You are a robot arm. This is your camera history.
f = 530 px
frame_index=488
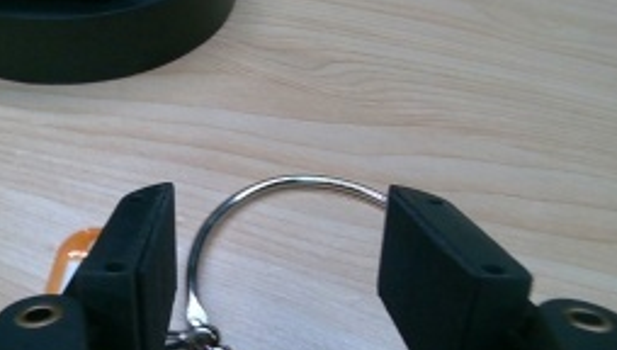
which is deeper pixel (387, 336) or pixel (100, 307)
Pixel (387, 336).
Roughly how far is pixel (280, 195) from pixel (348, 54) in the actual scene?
88 millimetres.
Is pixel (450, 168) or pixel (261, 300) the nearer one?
Pixel (261, 300).
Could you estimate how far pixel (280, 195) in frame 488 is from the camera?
180 millimetres.
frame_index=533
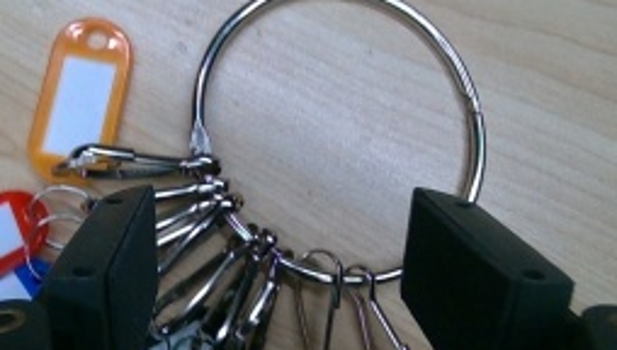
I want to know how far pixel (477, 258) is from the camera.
82 millimetres.
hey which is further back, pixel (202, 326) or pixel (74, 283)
Pixel (202, 326).
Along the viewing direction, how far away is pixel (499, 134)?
166 millimetres.
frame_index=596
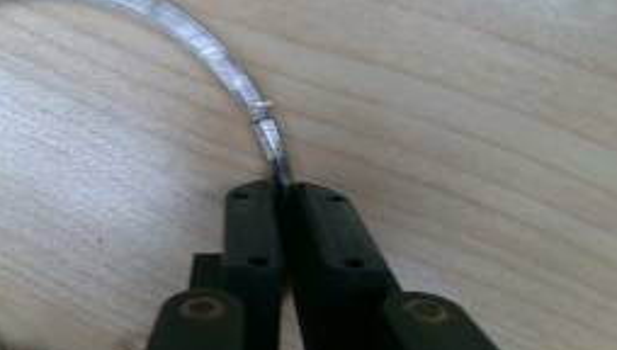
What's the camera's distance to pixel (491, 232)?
113 millimetres.
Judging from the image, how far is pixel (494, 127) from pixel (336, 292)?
53 millimetres.
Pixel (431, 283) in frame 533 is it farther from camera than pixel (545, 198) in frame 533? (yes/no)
No.
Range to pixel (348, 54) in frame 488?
240 millimetres.
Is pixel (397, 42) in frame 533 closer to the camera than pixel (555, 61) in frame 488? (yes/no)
Yes.
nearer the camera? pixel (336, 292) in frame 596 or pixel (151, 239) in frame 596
Pixel (336, 292) in frame 596.
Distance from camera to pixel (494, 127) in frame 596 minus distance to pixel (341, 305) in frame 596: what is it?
34 millimetres.
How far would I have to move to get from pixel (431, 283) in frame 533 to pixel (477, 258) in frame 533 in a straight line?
16 millimetres.
